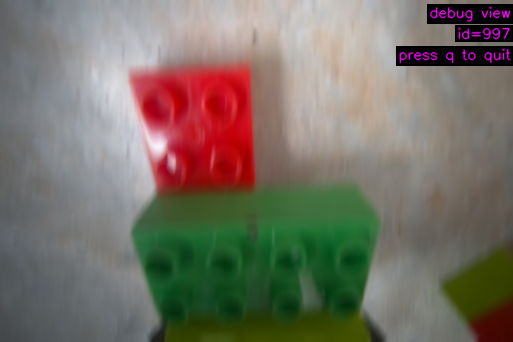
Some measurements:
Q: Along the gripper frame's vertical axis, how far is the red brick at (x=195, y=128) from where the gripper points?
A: 2.7 in up
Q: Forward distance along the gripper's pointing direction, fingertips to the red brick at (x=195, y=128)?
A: 0.3 in
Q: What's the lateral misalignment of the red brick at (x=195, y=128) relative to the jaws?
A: 0.8 in to the left
